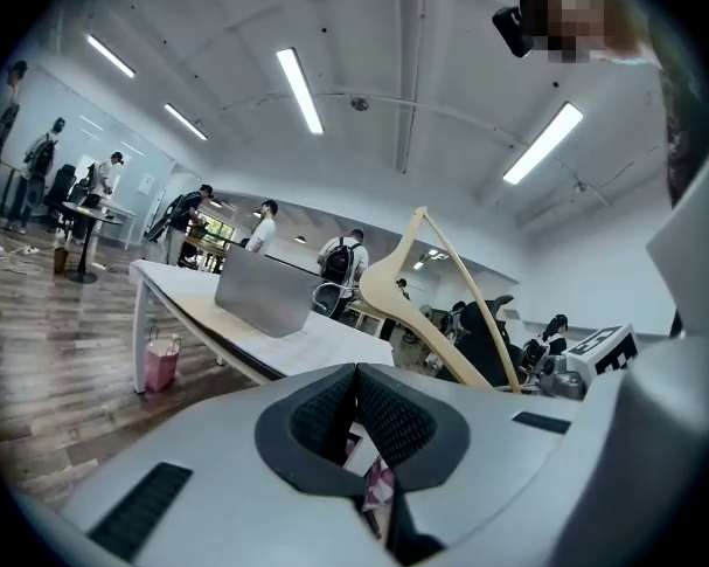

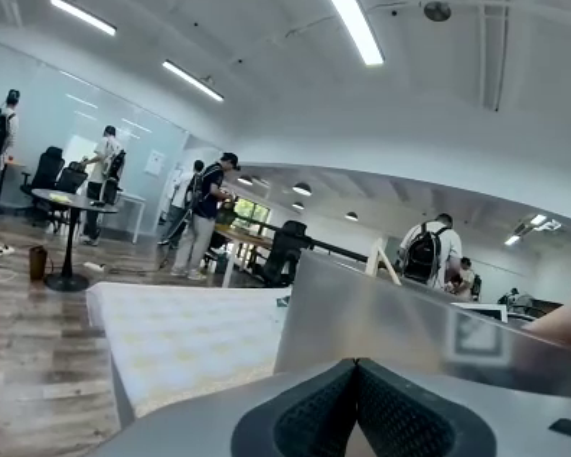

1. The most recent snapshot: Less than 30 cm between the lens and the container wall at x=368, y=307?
Yes
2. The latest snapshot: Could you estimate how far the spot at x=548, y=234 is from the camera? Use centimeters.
247.4
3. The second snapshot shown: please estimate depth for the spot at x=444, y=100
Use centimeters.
262.3
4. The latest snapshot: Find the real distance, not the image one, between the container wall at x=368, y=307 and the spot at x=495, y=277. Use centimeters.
545.0
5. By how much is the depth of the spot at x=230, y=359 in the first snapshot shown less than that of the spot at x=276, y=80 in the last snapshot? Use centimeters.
418.1
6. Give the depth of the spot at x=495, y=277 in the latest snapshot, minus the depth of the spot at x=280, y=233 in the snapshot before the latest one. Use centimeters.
-266.2
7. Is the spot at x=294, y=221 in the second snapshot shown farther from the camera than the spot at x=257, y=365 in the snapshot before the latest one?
Yes
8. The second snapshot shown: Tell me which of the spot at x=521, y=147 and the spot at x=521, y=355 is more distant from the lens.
spot at x=521, y=147
